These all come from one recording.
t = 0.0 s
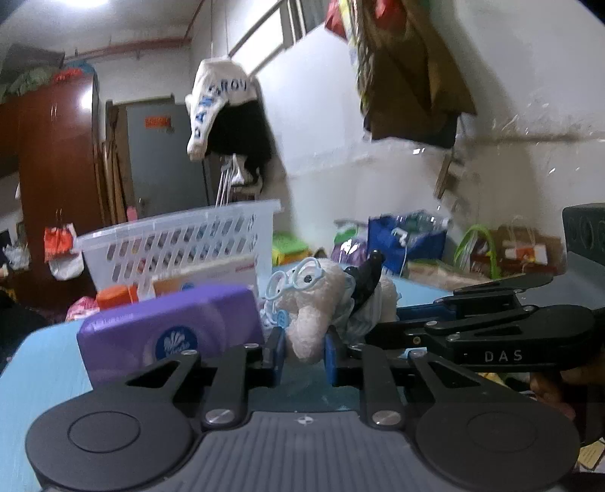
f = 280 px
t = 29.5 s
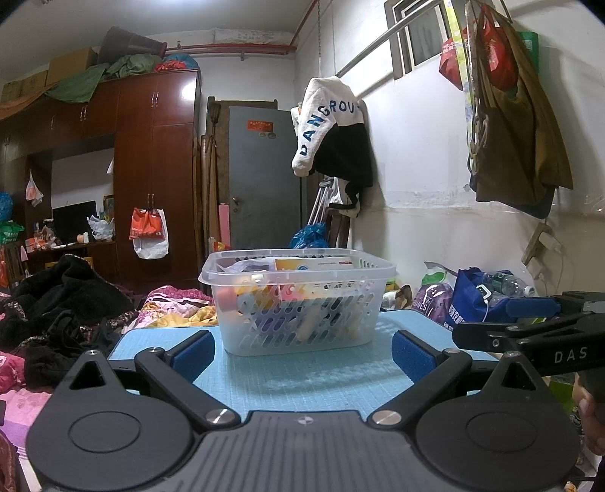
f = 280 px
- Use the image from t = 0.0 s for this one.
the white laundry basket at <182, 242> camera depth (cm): 31.5
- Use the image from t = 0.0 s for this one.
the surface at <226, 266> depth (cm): 31.5
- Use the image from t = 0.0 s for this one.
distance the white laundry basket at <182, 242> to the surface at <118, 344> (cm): 20.8
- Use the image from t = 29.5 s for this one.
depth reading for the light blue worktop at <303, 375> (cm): 36.0
